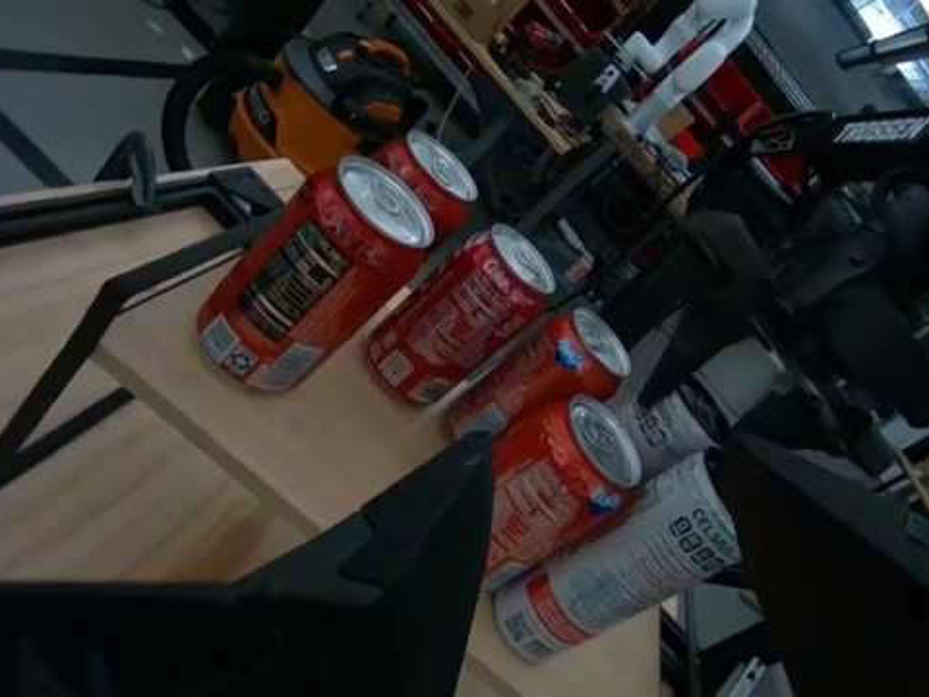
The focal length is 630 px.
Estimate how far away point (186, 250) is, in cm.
30.9
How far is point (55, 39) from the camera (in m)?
1.817
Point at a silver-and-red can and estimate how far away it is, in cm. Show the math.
Pixel: (413, 155)
Opposite edges: (402, 138), (466, 223)
Apparent size = sqrt((466 - 402)^2 + (223 - 138)^2) = 106 px
Actual size ≈ 6.0 cm
Distance = focal length * actual size / apparent size = 630 * 6.0 / 106 = 35.7 cm
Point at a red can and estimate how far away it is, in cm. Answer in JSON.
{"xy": [341, 252], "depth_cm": 27.6}
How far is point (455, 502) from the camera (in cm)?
7.8
